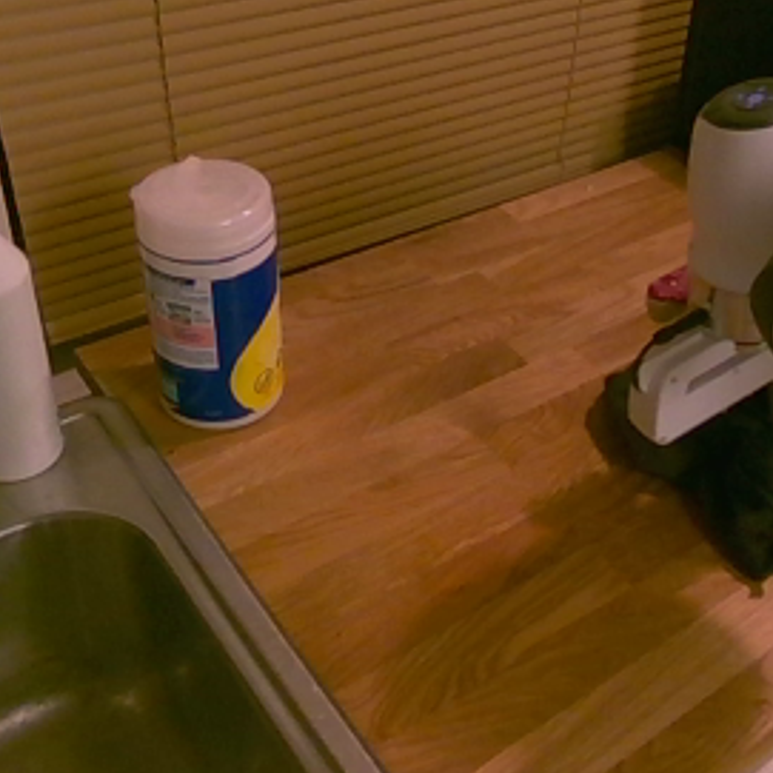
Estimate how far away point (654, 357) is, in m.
0.810
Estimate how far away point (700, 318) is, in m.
0.815
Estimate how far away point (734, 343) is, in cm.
82.9
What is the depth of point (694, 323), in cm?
81.3
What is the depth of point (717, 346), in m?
0.820
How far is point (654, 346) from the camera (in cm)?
80.5
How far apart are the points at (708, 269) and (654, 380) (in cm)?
9.1
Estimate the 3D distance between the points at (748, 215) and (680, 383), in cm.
14.4
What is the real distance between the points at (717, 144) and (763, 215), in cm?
5.6
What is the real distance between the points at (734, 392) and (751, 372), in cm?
2.0
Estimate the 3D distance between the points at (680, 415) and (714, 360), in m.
0.048
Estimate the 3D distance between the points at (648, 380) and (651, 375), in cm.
0.5
